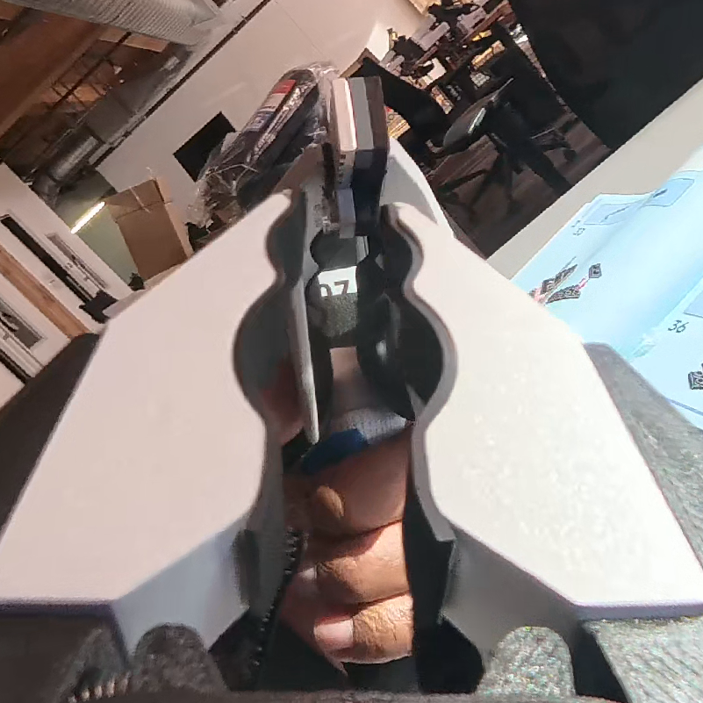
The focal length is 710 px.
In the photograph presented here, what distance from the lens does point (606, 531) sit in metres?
0.074

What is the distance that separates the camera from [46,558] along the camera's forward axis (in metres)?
0.070

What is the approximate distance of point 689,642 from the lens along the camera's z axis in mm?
66

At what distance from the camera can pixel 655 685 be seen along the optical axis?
0.063 meters

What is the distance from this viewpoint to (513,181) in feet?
12.114

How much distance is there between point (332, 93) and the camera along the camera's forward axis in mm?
135

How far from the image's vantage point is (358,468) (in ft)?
0.691

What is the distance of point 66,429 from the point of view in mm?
82
